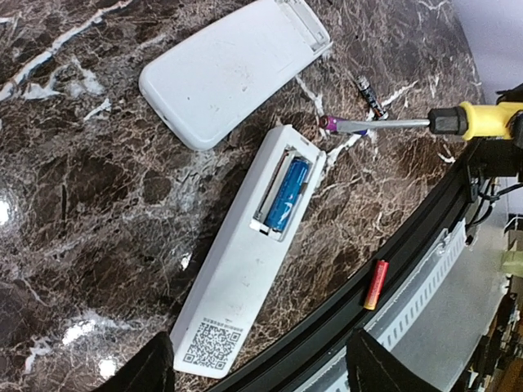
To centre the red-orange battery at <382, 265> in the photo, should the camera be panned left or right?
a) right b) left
a
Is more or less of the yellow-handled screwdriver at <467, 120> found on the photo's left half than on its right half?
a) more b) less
b
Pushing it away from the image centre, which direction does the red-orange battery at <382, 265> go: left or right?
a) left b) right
b
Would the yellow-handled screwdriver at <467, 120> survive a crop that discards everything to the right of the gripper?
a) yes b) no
b
